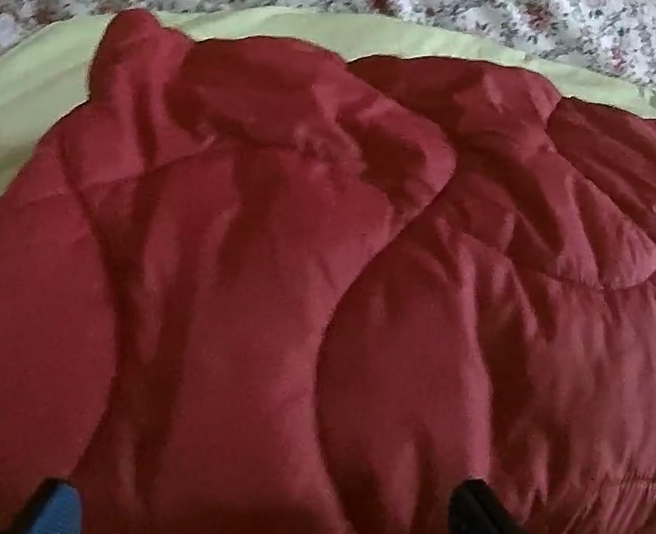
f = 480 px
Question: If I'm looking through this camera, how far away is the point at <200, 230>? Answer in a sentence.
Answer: From the viewpoint of this photo, the point at <200, 230> is 15.8 centimeters away.

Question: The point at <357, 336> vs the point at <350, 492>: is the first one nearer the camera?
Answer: No.

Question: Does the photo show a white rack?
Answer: No.

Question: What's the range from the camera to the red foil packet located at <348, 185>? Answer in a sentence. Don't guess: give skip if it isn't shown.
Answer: skip

